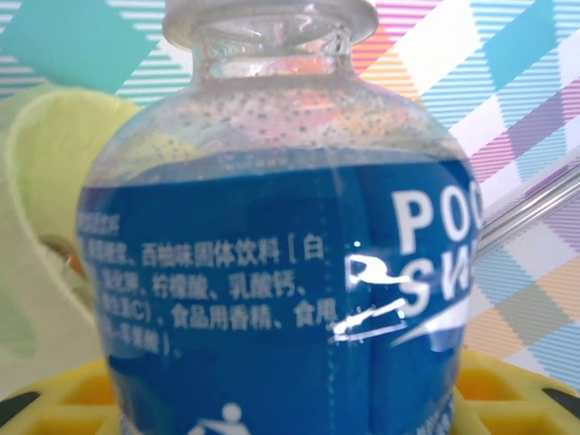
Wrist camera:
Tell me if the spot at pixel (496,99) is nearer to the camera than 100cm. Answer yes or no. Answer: Yes.
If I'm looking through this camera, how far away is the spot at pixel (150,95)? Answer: 34.6cm, roughly.
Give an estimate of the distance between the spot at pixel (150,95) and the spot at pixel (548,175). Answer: About 71.7cm apart.
